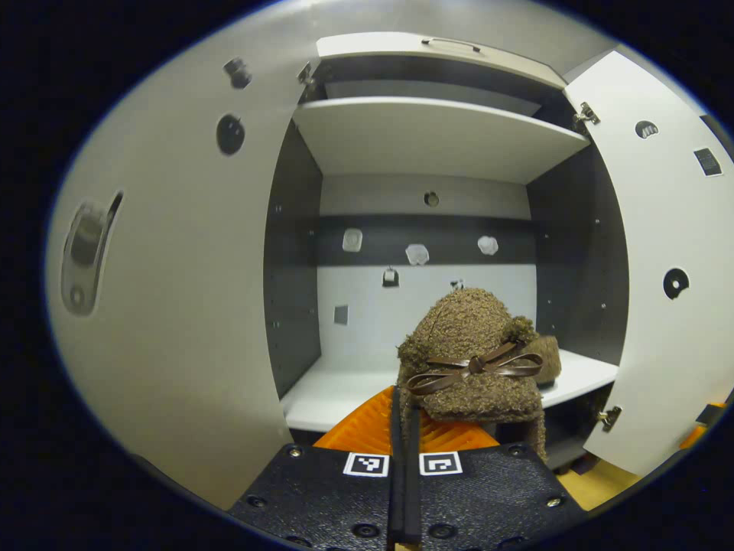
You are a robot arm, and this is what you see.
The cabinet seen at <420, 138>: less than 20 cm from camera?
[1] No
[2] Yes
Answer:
1
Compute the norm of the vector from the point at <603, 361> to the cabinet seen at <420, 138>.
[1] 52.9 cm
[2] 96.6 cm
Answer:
1
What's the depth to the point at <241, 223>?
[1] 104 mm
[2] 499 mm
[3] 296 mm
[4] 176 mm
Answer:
4
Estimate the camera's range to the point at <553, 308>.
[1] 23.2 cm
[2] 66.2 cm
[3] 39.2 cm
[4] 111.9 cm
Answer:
3
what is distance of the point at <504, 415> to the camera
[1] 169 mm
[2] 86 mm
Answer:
2
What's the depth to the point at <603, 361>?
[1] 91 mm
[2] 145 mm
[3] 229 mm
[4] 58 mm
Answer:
3
